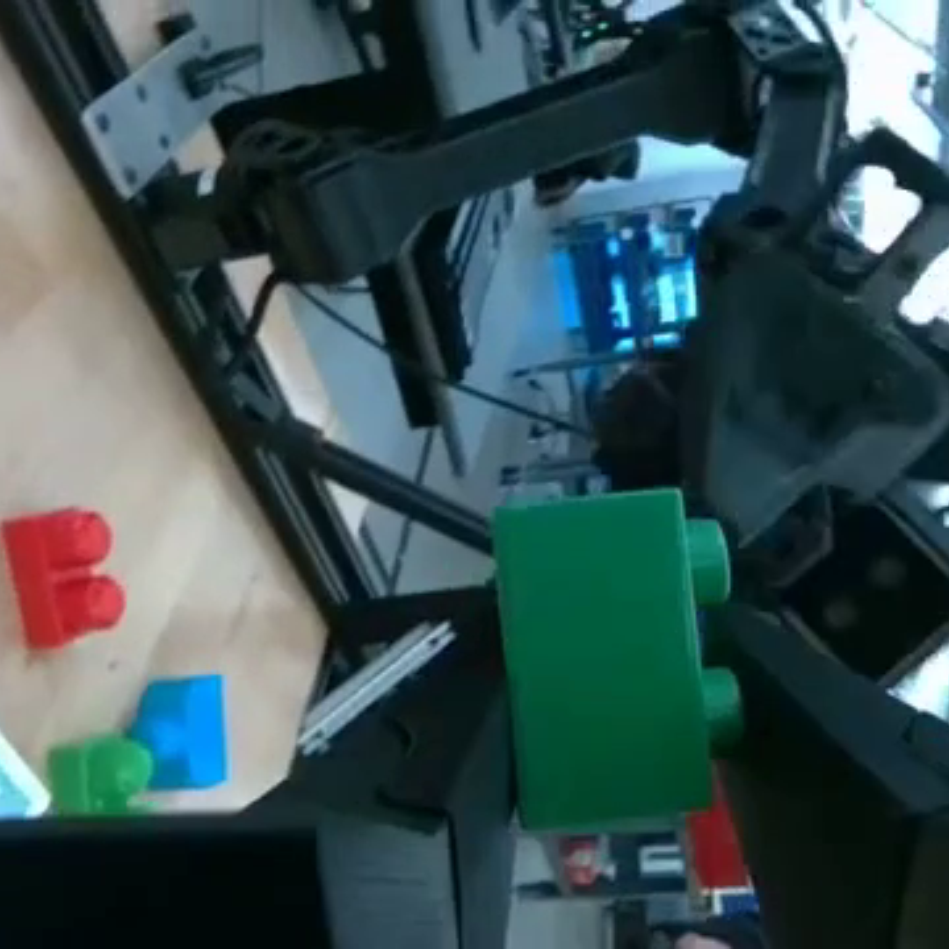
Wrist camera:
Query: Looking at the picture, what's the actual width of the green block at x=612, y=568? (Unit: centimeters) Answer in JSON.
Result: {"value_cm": 2.0}
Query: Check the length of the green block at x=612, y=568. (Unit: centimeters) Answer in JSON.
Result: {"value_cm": 3.2}
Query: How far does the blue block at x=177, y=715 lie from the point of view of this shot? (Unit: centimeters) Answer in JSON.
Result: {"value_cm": 46.9}
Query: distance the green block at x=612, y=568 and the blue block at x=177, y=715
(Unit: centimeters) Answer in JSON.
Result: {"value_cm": 44.9}
